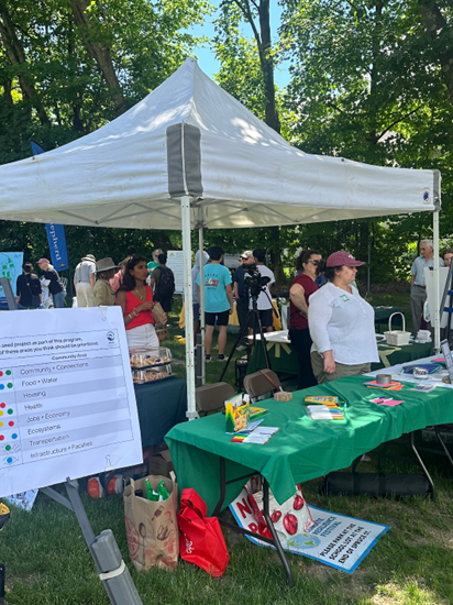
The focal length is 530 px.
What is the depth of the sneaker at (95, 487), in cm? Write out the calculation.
Edges: (95, 476), (95, 498)
True size parallel to the image plane ≈ 14.3 cm
Size in the image = 498 - 476 = 22 px
Distance = focal length × true size / size in the image = 530 × 14.3 / 22 = 344.5 cm
